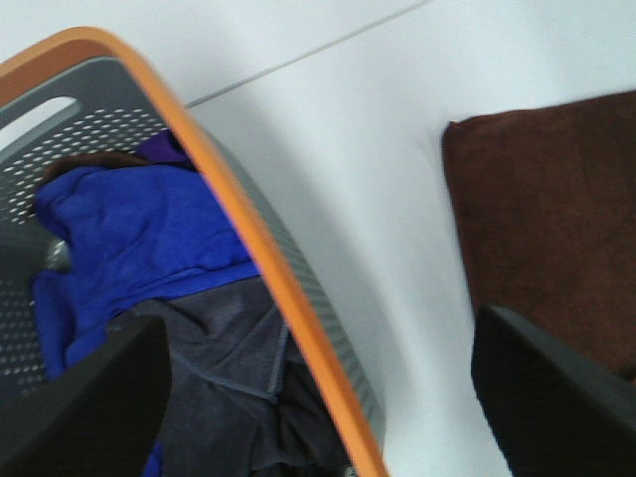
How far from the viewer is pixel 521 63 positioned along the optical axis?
44.5 cm

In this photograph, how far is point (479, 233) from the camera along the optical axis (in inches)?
16.84

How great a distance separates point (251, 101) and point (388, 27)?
0.152 meters

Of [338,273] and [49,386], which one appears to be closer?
[49,386]

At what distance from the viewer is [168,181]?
43.5 centimetres

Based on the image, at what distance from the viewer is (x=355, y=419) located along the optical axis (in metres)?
0.248

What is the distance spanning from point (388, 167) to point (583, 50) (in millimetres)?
197

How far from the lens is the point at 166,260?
429 mm

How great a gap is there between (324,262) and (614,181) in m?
0.255

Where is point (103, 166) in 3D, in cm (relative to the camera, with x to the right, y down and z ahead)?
(-18.9, -4.5, 43.9)

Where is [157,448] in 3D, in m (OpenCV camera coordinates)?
(-0.127, 0.186, 0.397)

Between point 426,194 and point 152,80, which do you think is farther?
point 426,194

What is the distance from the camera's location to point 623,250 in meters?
0.403

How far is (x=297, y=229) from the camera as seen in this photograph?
466 mm

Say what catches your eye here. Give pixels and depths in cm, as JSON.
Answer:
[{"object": "blue cloth", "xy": [130, 229], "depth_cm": 44.0}, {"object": "towel", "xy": [556, 209], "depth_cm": 41.8}, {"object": "dark grey cloth", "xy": [220, 378], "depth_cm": 39.8}]

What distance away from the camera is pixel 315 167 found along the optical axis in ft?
1.548

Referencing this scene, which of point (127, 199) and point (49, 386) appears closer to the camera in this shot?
point (49, 386)

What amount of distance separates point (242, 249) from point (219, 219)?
3.4 cm
